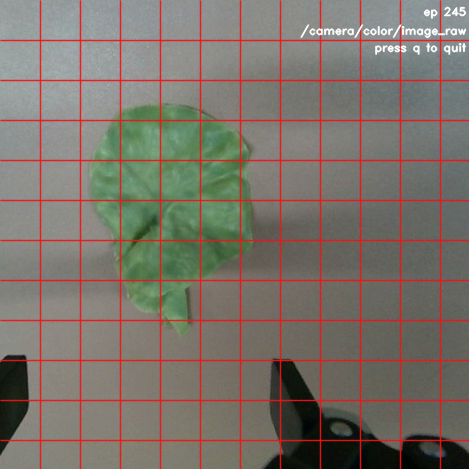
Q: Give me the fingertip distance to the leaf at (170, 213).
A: 4 in
